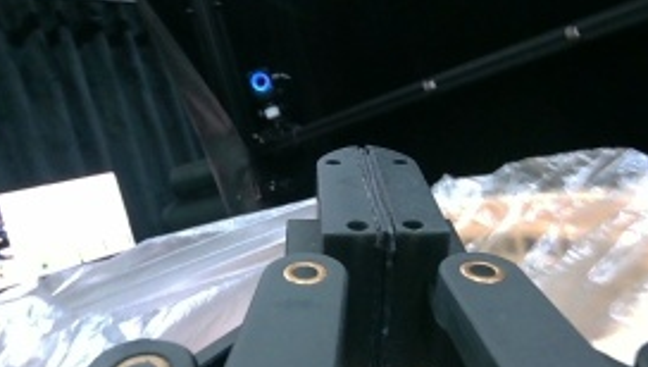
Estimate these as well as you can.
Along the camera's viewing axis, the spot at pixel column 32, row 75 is 218.4 centimetres out.
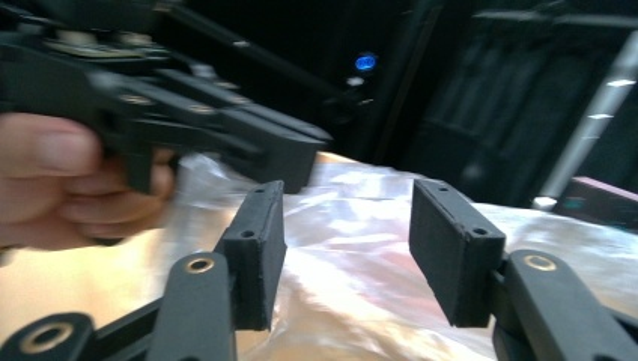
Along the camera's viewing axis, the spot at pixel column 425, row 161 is 166.4 centimetres out.
